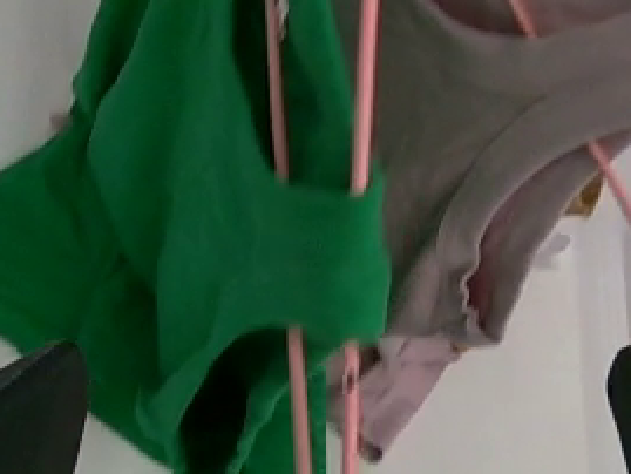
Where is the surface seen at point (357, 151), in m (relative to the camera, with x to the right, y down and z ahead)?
(0.012, -0.024, 0.257)

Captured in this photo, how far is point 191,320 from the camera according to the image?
17.73 inches

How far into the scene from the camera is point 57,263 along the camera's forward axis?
585 mm

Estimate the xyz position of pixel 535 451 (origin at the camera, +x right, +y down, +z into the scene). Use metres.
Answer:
(0.162, 0.157, 0.660)

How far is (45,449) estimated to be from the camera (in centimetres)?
12.8

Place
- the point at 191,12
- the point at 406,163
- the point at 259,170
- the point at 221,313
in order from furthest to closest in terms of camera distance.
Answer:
the point at 406,163, the point at 191,12, the point at 221,313, the point at 259,170

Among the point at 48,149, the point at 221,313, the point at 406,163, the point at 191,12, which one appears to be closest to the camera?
the point at 221,313

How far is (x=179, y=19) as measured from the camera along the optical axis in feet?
1.43

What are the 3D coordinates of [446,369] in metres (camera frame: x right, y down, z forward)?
(0.096, 0.096, 0.661)

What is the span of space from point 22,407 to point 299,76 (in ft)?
0.72

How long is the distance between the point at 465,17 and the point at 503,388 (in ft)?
1.11

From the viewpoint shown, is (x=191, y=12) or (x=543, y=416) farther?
(x=543, y=416)

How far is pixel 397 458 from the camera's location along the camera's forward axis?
2.028 ft

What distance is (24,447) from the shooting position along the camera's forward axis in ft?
0.39

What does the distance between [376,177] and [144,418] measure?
0.27m

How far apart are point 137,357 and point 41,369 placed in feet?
1.49

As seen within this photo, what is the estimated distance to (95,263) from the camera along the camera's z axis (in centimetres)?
59.4

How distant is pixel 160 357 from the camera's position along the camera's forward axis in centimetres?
52.5

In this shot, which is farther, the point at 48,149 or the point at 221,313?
the point at 48,149

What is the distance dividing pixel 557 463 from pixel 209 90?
42.3 cm

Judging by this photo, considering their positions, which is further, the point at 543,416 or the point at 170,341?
the point at 543,416

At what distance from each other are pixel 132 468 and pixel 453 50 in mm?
314

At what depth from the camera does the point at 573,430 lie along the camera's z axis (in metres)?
0.68
